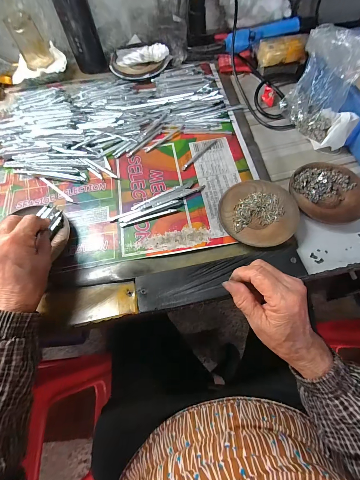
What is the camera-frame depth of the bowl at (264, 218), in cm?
35.3
